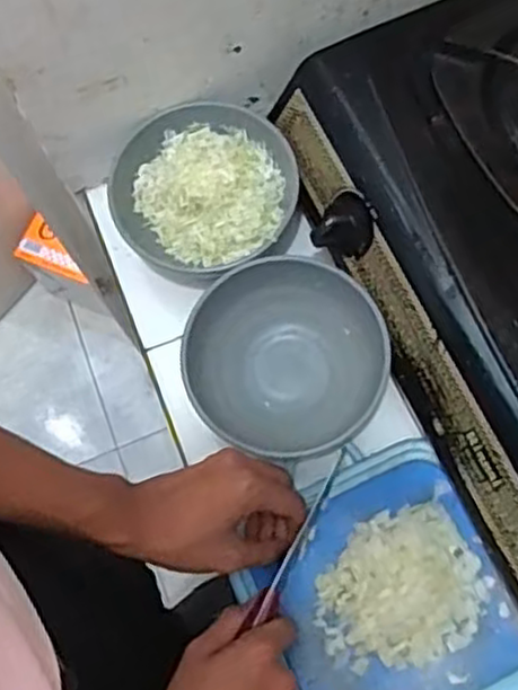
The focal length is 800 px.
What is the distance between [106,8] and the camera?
0.555m

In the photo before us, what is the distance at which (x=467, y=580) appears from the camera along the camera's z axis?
1.999 ft

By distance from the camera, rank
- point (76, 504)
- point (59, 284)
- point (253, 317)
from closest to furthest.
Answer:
point (76, 504)
point (253, 317)
point (59, 284)

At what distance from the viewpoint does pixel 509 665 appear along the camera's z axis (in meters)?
0.603

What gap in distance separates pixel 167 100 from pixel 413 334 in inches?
11.49

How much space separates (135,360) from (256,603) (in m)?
1.002

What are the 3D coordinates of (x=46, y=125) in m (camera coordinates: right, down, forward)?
(-0.176, -0.182, 0.654)

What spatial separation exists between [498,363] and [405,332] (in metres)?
0.081

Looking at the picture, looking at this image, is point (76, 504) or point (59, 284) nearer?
point (76, 504)

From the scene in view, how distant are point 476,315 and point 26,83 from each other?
383 millimetres

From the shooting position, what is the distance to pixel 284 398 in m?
0.682

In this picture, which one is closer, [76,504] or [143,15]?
[76,504]

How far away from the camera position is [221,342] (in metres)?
0.667

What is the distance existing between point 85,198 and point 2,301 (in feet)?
2.738

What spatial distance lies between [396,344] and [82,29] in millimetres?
337

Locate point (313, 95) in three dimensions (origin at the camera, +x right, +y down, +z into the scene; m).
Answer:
(0.045, -0.208, 0.646)

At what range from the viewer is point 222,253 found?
2.276 ft

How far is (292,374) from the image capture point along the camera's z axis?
682 millimetres

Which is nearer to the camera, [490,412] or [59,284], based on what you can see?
[490,412]

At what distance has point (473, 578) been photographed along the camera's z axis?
24.03 inches

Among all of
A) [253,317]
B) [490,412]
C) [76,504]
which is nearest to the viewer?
[76,504]

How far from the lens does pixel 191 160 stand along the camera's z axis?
2.225ft

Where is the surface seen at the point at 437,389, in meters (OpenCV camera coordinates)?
(0.137, 0.034, 0.611)
